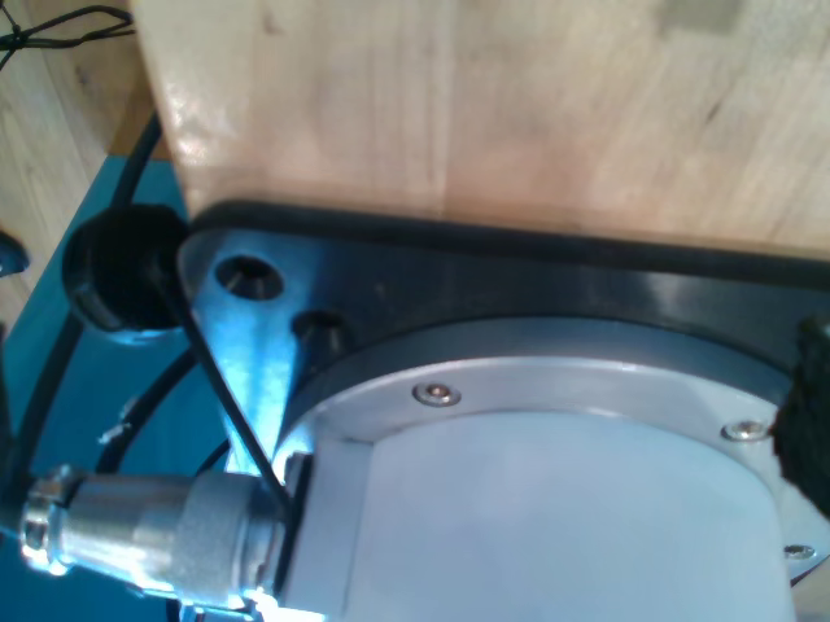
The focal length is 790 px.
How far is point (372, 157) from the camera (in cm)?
12.3
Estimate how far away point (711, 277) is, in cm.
12.9
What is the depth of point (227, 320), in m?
0.156
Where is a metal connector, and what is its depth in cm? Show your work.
Position in the image: (154, 533)
Edge pixels: (146, 592), (156, 477)
Size in pixels = √((156 - 146)² + (592 - 477)²) = 115 px
Actual size ≈ 2.1 cm
Depth = focal length × actual size / size in pixels = 790 × 2.1 / 115 = 14.4 cm
